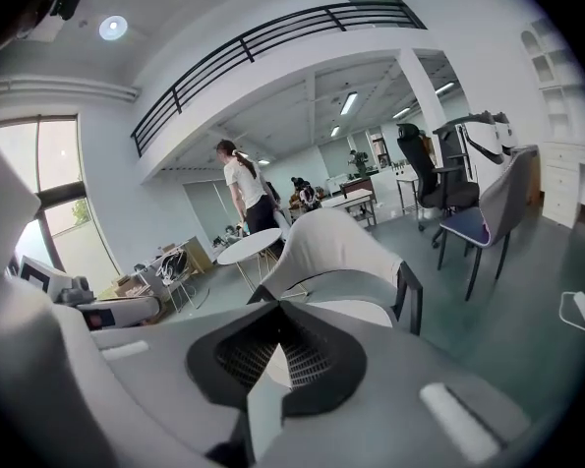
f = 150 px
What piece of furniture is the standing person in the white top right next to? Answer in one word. Table
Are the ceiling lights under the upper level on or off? The ceiling lights are on.
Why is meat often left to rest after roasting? To keep its juices in
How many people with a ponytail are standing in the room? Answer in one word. One
how far away is the chair @ 332,246 from the camera in this shot
A rough figure will do. Approximately 0.6 metres.
